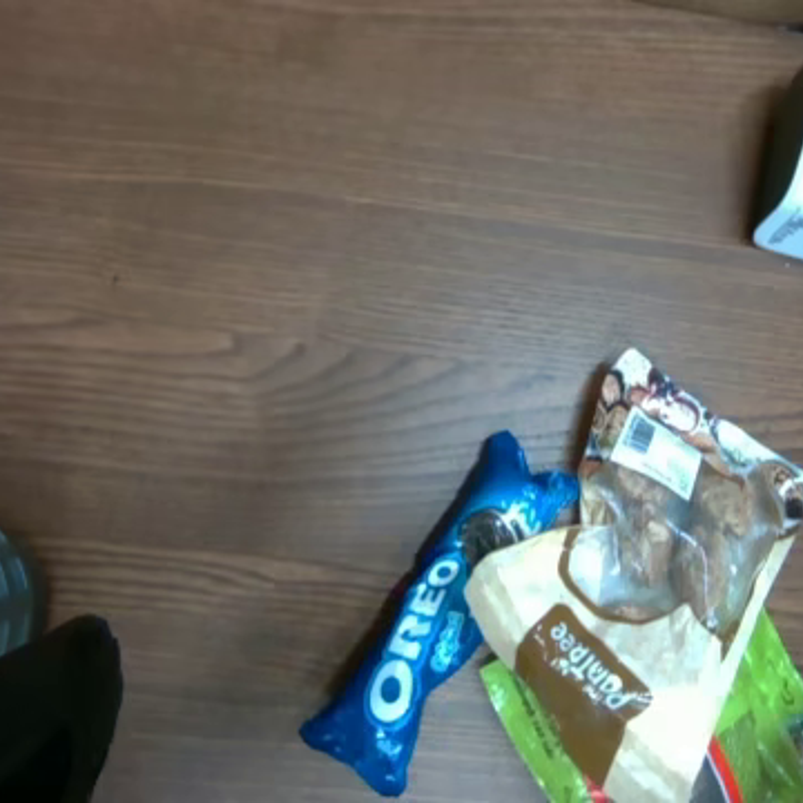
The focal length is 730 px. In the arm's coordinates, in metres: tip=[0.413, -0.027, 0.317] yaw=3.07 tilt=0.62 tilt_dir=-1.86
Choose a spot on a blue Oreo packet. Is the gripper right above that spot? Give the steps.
Blue Oreo packet: pixel (511, 502)
Going straight down, the gripper lands at: (402, 543)
Offset right in the picture ≈ 0.056 m
Offset up in the picture ≈ 0.024 m
Picture right, in the arm's axes = (cos(yaw), sin(yaw)) = (cos(3.07), sin(3.07)) = (-0.997, 0.072)
Picture up, in the arm's axes = (-sin(yaw), cos(yaw)) = (-0.072, -0.997)
Move = offset right · picture right + offset up · picture up = 0.056 · (-0.997, 0.072) + 0.024 · (-0.072, -0.997) = (-0.058, -0.020) m
Target = tip + move = (0.413, -0.027) + (-0.058, -0.020) = (0.355, -0.047) m
Length of the move = √((-0.058)² + (-0.020)²) = 0.061 m
Lined up (within 0.02 m)? 0.061 ≥ 0.02, so no
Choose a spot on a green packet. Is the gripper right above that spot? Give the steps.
Green packet: pixel (772, 759)
Going straight down, the gripper lands at: (402, 543)
Offset right in the picture ≈ 0.207 m
Offset up in the picture ≈ -0.117 m
Picture right, in the arm's axes = (cos(yaw), sin(yaw)) = (cos(3.07), sin(3.07)) = (-0.997, 0.072)
Picture up, in the arm's axes = (-sin(yaw), cos(yaw)) = (-0.072, -0.997)
Move = offset right · picture right + offset up · picture up = 0.207 · (-0.997, 0.072) + (-0.117) · (-0.072, -0.997) = (-0.198, 0.132) m
Target = tip + move = (0.413, -0.027) + (-0.198, 0.132) = (0.215, 0.105) m
Length of the move = √((-0.198)² + 0.132²) = 0.238 m
Lined up (within 0.02 m)? 0.238 ≥ 0.02, so no
